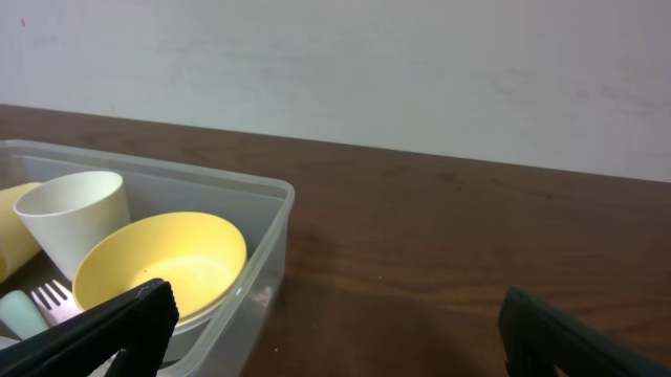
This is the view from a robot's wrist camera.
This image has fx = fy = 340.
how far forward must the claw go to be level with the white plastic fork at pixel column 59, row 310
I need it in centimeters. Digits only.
14.1
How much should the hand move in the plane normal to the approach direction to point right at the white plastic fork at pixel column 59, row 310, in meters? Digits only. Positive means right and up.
-0.230, -0.141
